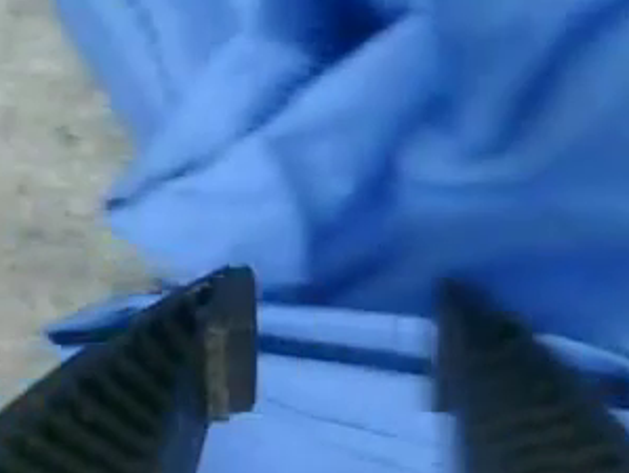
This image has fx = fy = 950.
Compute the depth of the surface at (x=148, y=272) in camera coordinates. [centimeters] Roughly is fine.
20 cm
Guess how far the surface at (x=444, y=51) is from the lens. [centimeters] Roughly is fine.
15 cm
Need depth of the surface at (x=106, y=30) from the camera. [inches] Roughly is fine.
6 in
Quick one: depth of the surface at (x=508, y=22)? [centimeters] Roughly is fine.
15 cm
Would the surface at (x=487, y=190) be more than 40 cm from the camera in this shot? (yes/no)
No
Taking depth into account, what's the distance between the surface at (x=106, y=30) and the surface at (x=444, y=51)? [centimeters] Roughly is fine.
6 cm
